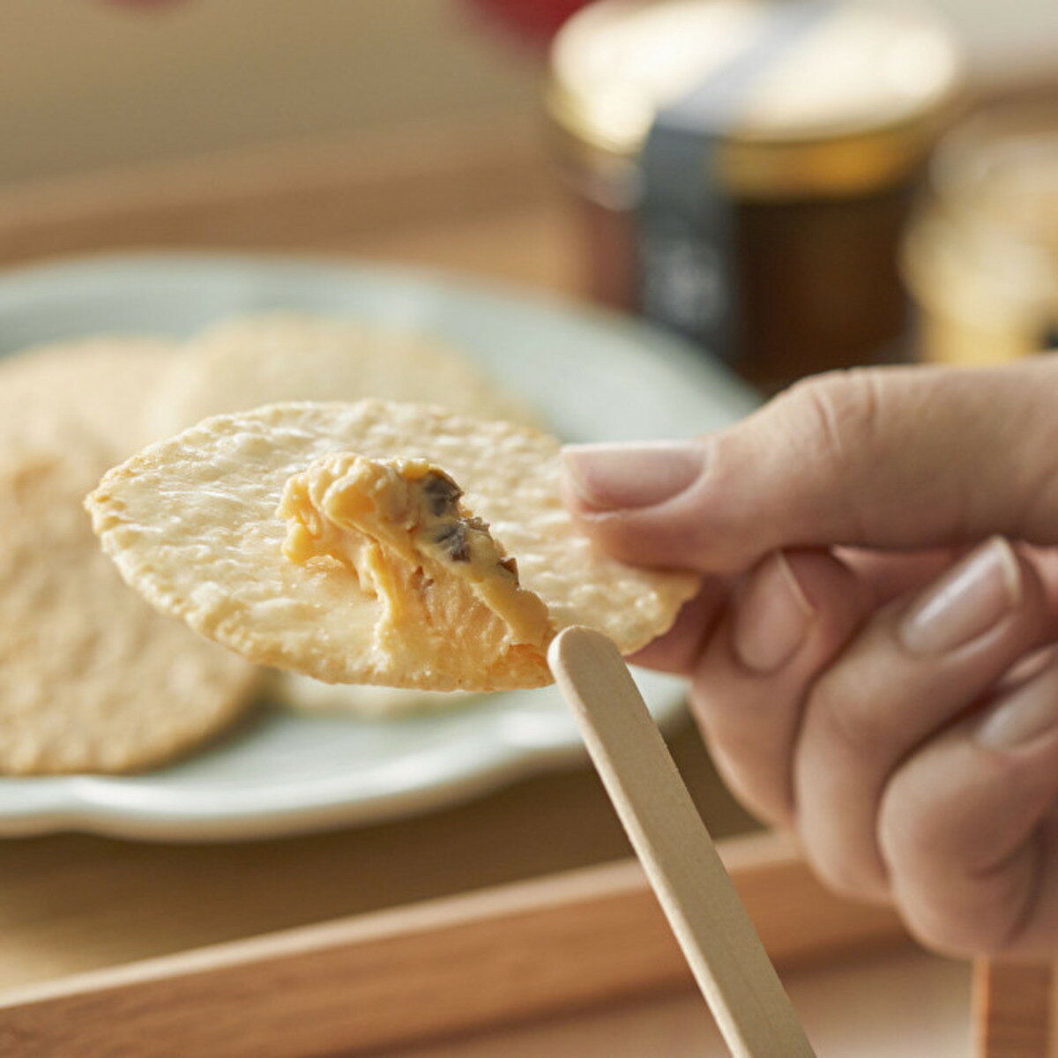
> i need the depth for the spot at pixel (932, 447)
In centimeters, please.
Close to 29.7 centimetres.
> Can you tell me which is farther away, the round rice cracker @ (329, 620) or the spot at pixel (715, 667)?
I'd go with the spot at pixel (715, 667).
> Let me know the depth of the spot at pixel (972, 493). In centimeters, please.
That's 30.1 centimetres.
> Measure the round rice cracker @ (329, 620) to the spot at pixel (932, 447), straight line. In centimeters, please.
I get 9.3 centimetres.
